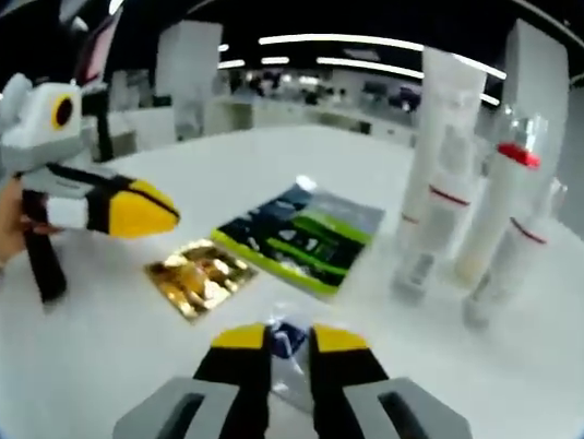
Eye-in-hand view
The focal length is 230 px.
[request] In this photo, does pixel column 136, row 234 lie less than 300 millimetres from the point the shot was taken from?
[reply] yes
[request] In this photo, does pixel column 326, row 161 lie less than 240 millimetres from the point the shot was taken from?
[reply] no
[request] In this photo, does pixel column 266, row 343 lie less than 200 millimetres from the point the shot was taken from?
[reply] yes
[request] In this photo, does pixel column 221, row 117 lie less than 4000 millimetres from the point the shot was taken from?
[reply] yes
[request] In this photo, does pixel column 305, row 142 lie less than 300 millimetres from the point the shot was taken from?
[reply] no
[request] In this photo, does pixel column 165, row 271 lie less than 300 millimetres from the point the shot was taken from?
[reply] yes
